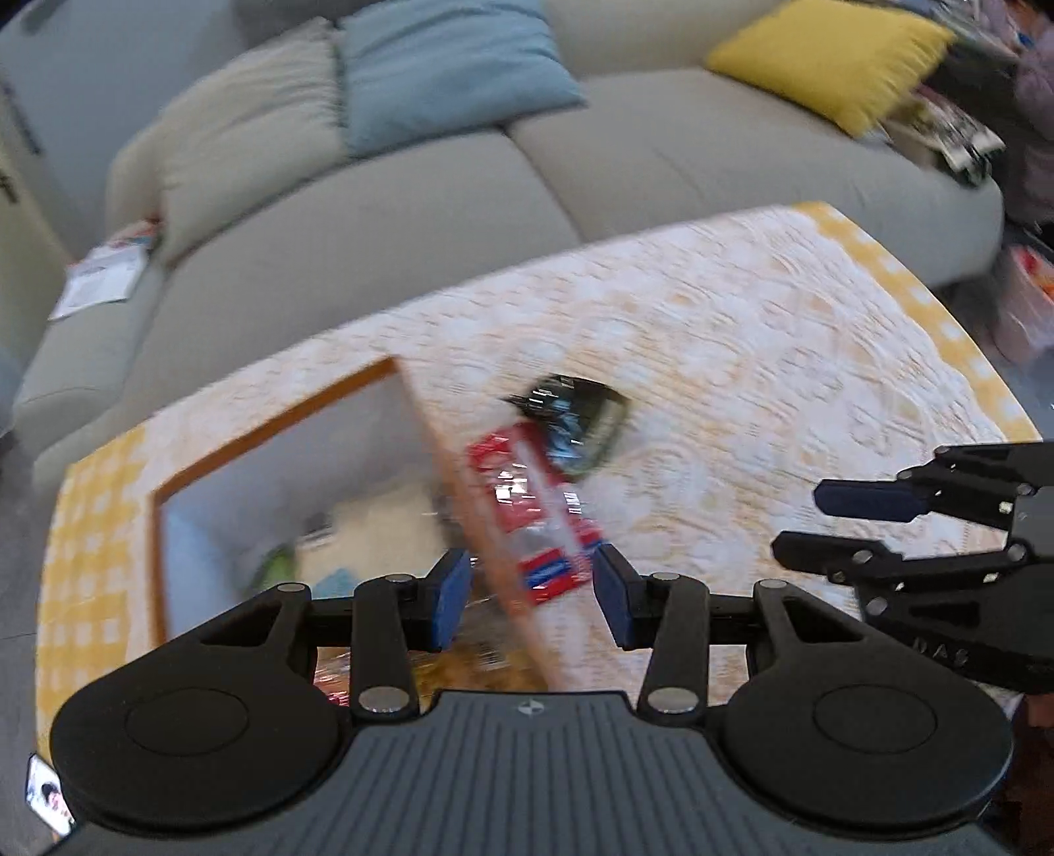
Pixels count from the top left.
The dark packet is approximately 2.3 inches in width.
